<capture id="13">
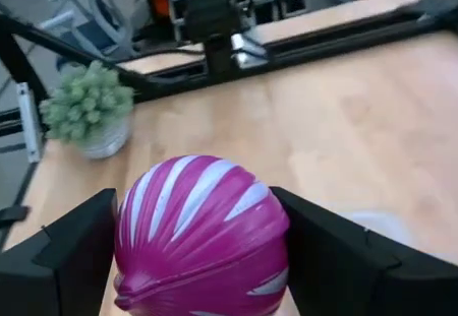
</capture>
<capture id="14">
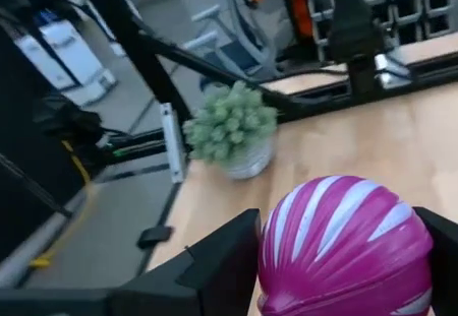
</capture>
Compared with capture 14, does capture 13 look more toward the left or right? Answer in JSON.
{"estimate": "right"}
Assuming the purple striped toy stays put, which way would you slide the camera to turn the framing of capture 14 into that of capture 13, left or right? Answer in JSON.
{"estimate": "right"}
